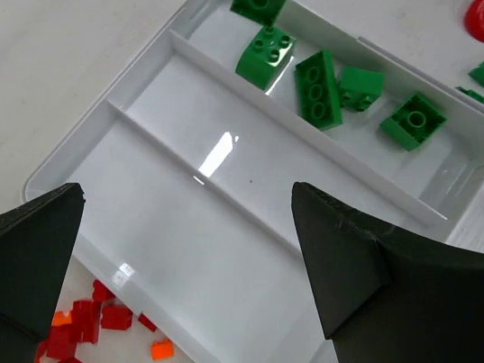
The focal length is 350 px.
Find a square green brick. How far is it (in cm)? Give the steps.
Position in the image: (360, 87)
Edge pixels: (339, 86), (381, 94)
Apparent size = sqrt((381 - 339)**2 + (94 - 86)**2) = 43 px
True size ~ 3.2 cm
Distance = focal length * true size / apparent size = 350 * 3.2 / 43 = 26.0 cm
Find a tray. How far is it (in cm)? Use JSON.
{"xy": [187, 158], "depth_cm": 30.4}
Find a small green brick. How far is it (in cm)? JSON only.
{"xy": [316, 88], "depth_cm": 29.1}
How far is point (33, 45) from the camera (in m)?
0.359
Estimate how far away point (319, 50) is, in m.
0.288
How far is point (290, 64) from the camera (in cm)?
31.8
